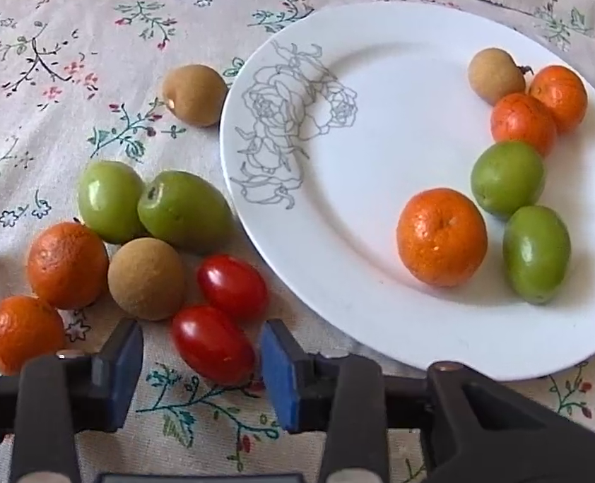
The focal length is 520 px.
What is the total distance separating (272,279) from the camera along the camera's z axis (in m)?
0.194

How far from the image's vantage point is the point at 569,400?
0.178 m

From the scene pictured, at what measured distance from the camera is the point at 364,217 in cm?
20.6

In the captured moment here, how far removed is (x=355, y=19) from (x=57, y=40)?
169 millimetres

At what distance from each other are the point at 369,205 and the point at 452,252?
1.89 inches

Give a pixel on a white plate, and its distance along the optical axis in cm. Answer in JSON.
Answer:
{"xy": [380, 154], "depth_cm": 22.4}

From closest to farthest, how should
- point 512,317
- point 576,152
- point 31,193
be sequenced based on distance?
point 512,317 < point 31,193 < point 576,152

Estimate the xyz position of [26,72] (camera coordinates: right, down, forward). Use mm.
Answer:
(-148, -94, 253)

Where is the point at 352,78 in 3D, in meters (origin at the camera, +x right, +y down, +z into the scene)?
(0.029, -0.078, 0.247)

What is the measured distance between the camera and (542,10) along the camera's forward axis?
30.7 cm

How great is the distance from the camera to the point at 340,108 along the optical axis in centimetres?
23.6

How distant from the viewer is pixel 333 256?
18.9 cm

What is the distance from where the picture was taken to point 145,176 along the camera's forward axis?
0.714 feet

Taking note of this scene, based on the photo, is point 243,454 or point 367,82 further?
point 367,82

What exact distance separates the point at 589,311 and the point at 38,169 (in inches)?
9.58

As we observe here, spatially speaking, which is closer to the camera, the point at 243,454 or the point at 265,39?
the point at 243,454

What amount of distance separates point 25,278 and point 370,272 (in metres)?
0.133

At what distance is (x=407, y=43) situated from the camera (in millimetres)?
260
